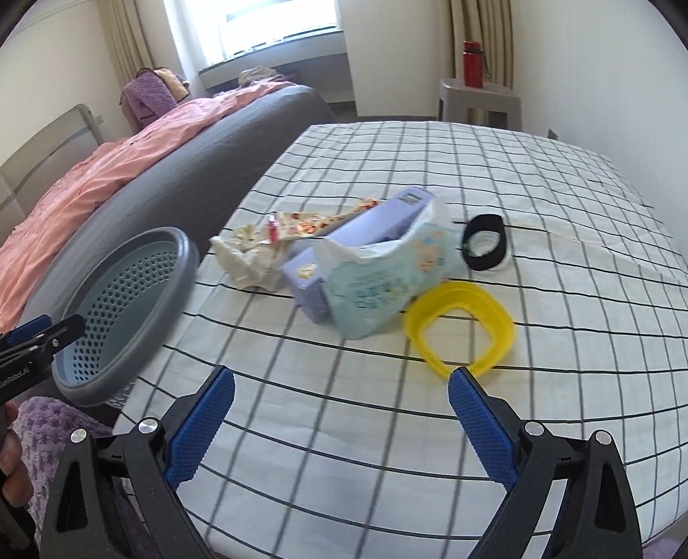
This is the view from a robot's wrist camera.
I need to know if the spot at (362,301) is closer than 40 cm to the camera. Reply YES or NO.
YES
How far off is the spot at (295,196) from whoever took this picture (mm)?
about 349 mm
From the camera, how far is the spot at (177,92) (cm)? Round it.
about 140 cm
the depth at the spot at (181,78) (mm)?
about 1439 mm
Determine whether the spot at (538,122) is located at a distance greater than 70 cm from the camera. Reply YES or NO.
YES
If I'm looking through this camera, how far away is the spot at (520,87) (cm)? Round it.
about 107 cm
